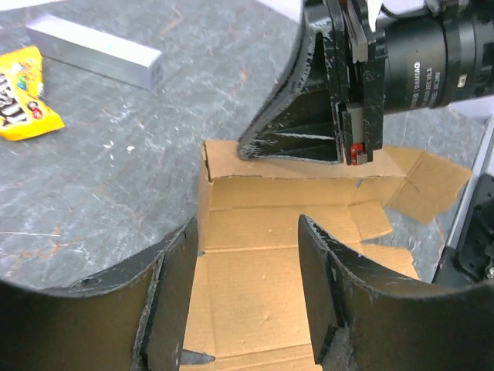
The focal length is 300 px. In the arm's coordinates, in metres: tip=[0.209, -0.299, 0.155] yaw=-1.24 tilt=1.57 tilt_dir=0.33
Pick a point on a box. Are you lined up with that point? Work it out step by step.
Box: at (248, 314)
Spot straight below the gripper: (218, 315)
Offset right in the image ≈ 0.026 m
Offset up in the image ≈ 0.003 m
Image right, in the arm's axes = (cos(yaw), sin(yaw)) = (cos(-1.24), sin(-1.24)) = (0.325, -0.946)
Image up, in the arm's axes = (-sin(yaw), cos(yaw)) = (0.946, 0.325)
Move = offset right * image right + offset up * image up = 0.026 * (0.325, -0.946) + 0.003 * (0.946, 0.325) = (0.011, -0.024) m
Target = tip + move = (0.209, -0.299) + (0.011, -0.024) = (0.220, -0.323) m
Distance to move = sqrt(0.011^2 + (-0.024)^2) = 0.026 m
Lined up (within 0.02 m)? 0.026 >= 0.02, so no
